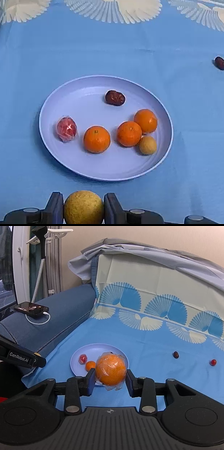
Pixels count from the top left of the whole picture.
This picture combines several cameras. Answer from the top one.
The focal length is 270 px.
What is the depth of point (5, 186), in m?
0.348
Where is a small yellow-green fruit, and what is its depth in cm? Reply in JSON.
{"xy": [83, 212], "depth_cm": 12.6}
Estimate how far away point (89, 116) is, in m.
0.429
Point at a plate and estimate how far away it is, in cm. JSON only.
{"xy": [93, 164], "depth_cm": 37.7}
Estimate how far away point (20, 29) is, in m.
0.581
